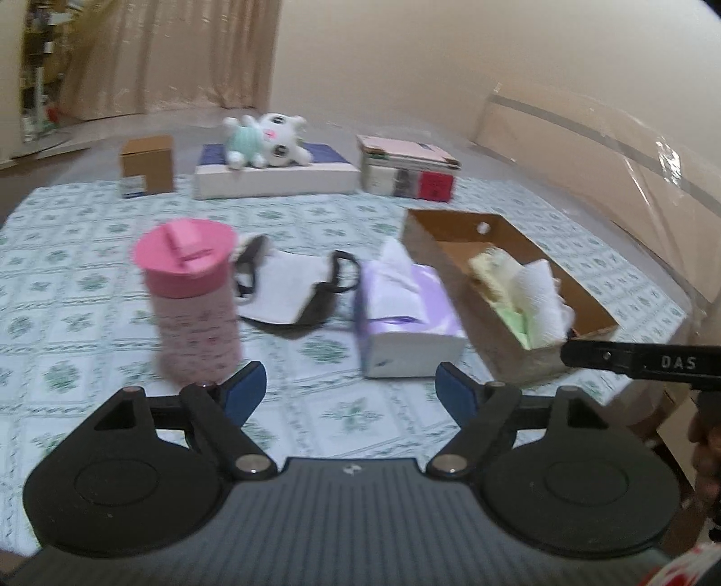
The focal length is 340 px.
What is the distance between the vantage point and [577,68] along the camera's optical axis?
110.4 centimetres

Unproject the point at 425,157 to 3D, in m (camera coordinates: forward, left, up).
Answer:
(0.761, -0.178, 0.308)

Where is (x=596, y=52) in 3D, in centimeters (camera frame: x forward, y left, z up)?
(97.6, -116.2, 110.2)

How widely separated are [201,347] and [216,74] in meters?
2.12

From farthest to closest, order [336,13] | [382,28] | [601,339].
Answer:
[382,28] → [336,13] → [601,339]

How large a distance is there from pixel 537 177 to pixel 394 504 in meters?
1.70

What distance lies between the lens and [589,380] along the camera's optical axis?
361 mm

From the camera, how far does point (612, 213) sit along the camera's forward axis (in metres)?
1.08

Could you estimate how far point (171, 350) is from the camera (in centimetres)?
27.7

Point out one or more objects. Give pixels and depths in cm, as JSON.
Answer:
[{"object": "white plush toy", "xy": [266, 140], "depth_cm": 63.0}, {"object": "small brown carton", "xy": [149, 164], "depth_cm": 58.8}, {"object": "purple tissue box", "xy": [404, 333], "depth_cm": 30.2}, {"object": "pink lidded cup", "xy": [193, 297], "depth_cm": 24.6}, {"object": "flat white box", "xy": [274, 180], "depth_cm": 66.5}]

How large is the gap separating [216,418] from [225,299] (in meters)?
0.21

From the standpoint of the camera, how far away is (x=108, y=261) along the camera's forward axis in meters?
0.42

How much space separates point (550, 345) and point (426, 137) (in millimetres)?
1445

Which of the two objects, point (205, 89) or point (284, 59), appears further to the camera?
point (205, 89)

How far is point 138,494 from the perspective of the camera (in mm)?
45

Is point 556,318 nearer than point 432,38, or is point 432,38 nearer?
point 556,318

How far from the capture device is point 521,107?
1466mm

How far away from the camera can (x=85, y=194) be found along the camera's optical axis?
583 mm
